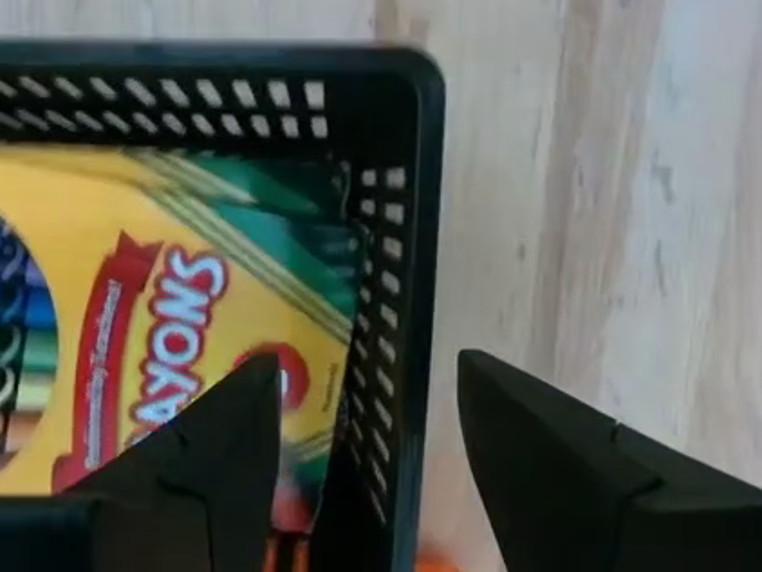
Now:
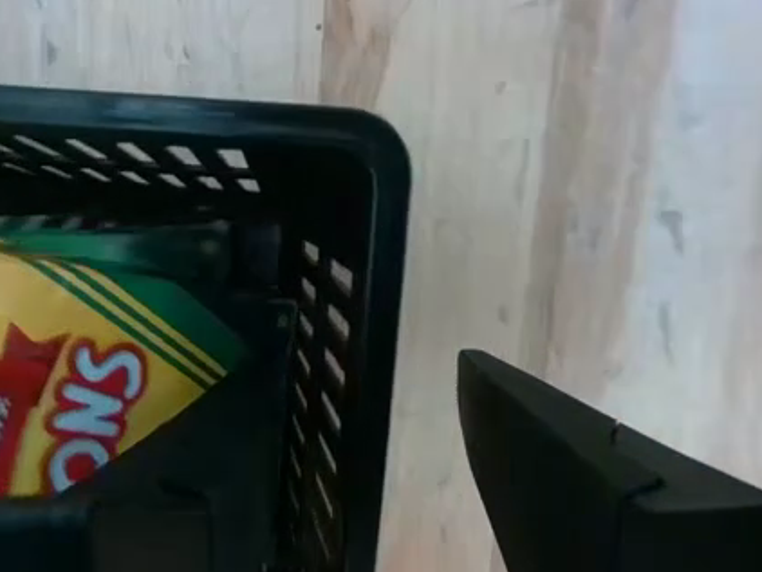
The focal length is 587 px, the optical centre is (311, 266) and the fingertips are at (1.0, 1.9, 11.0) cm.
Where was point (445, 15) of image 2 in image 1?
[472, 10]
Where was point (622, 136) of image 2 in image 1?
[620, 103]
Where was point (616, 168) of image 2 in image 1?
[616, 131]
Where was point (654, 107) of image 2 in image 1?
[646, 80]
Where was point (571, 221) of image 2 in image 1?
[577, 175]
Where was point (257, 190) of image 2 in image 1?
[325, 134]
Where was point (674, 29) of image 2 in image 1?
[663, 15]
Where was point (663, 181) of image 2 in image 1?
[655, 142]
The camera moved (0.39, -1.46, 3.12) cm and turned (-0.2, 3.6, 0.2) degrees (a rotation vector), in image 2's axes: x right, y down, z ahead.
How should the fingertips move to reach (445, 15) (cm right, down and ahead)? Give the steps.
Same point in image 1: (472, 10)
Lens distortion: small
Corrected for the turn = (472, 10) rotated by (0.2, -3.6, -0.2) degrees = (432, 11)
Disparity in x = 432 - 445 = -13 px
Pixels from centre = 432 - 311 = 121 px
Depth = (focal length * move right - pixels from centre * move ahead) / disparity = (587 * 0.39 - 121 * 3.12) / (-13) = (228.93 - 377.52) / (-13) = -148.59 / (-13) = 11.4 cm
Right of the camera = (x - centre x) * depth / focal length = (445 - 311) * 11.4 / 587 = 2.6 cm
Down from the camera = (y - centre y) * depth / focal length = (15 - 266) * 11.4 / 587 = -4.9 cm
From the fingertips = (right, down, depth) - fingertips = (2.6, -4.9, 11.4) - (1.0, 1.9, 11.0) = (1.6, -6.8, 0.4) cm
Would the fingertips close on that exact spot? no
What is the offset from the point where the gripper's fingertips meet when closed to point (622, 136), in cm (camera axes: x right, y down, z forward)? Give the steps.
Same point in image 1: (620, 103)
Lens distortion: small
Corrected for the turn = (620, 103) rotated by (0.2, -3.6, -0.2) degrees = (574, 105)
Disparity in x = 574 - 622 = -48 px
Pixels from centre = 574 - 311 = 263 px
Depth = (focal length * move right - pixels from centre * move ahead) / disparity = (587 * 0.39 - 263 * 3.12) / (-48) = (228.93 - 820.56) / (-48) = -591.63 / (-48) = 12.3 cm
Right of the camera = (x - centre x) * depth / focal length = (622 - 311) * 12.3 / 587 = 6.5 cm
Down from the camera = (y - centre y) * depth / focal length = (136 - 266) * 12.3 / 587 = -2.7 cm
From the fingertips = (right, down, depth) - fingertips = (6.5, -2.7, 12.3) - (1.0, 1.9, 11.0) = (5.5, -4.6, 1.3) cm
Would the fingertips close on that exact spot? no
